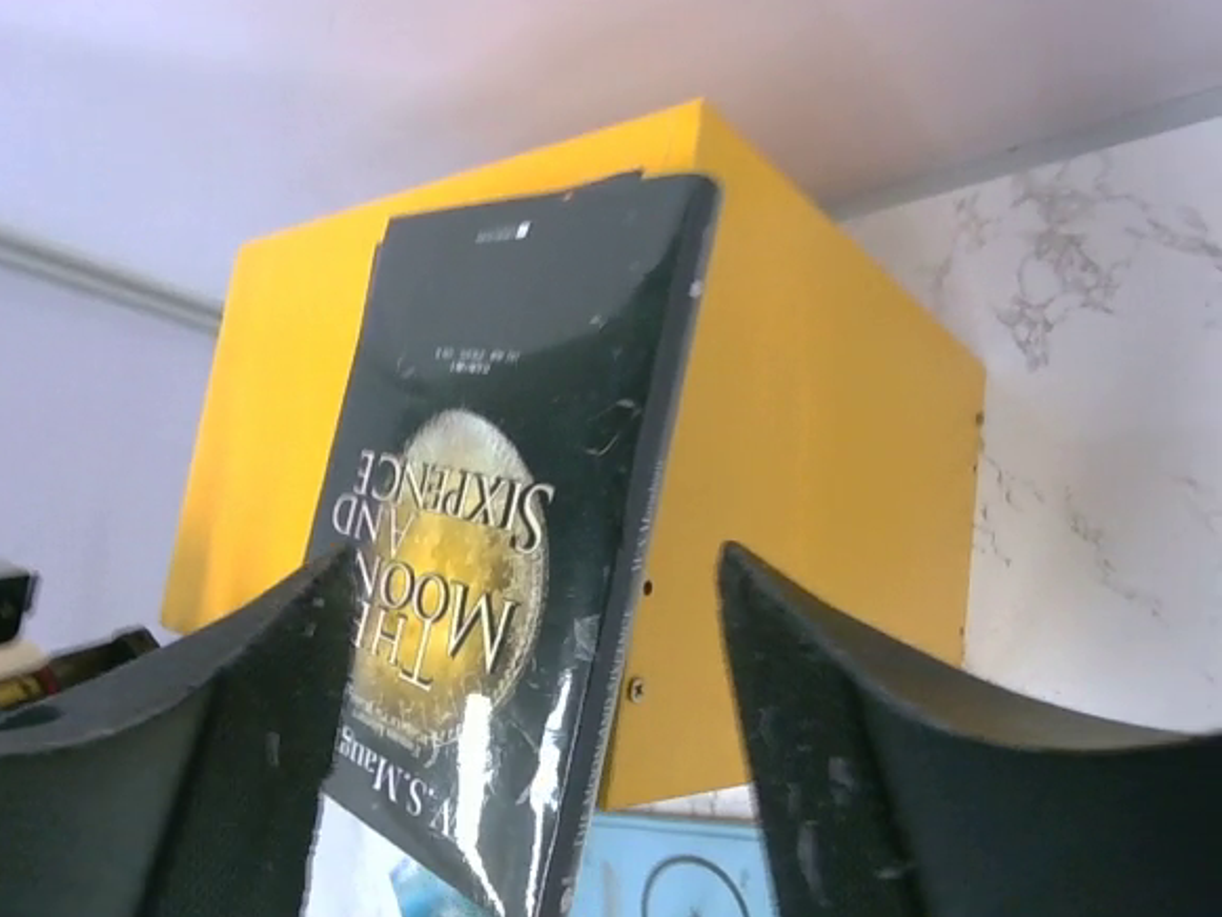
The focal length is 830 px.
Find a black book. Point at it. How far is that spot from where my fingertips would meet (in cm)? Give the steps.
Where the fingertips would meet: pixel (534, 558), depth ~ 14.9 cm
Black book: pixel (514, 398), depth ~ 26.7 cm
Ahead = object depth - fingertip depth = 26.7 - 14.9 = 11.8 cm
Right of the fingertips ~ -0.8 cm
Down from the fingertips ~ -3.5 cm
Distance = sqrt(ahead**2 + right**2 + down**2) = sqrt(11.8**2 + (-0.8)**2 + (-3.5)**2) = 12.3 cm
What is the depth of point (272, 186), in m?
0.68
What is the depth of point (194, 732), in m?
0.08
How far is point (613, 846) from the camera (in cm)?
63.1
